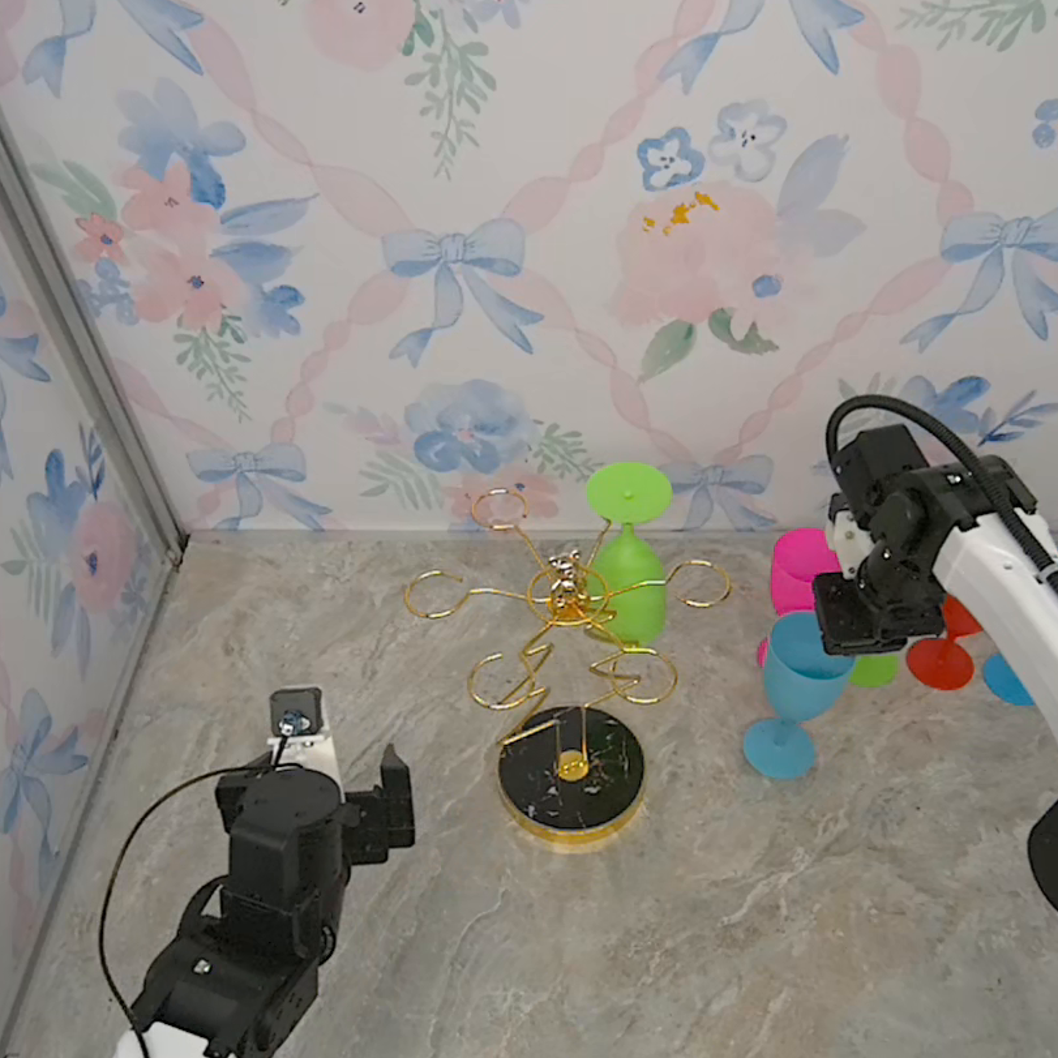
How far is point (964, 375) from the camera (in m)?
1.090
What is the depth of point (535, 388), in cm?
110.1
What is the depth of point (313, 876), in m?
0.574
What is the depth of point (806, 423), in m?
1.142
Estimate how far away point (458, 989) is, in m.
0.877
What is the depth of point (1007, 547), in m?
0.627
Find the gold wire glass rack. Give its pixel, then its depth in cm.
(572, 774), 99.9 cm
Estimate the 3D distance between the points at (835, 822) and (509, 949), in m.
0.350
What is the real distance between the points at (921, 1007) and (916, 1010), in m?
0.006
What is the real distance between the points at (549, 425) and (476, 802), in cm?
45.1
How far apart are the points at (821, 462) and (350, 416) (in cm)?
56.6
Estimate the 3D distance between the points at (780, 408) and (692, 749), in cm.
40.9
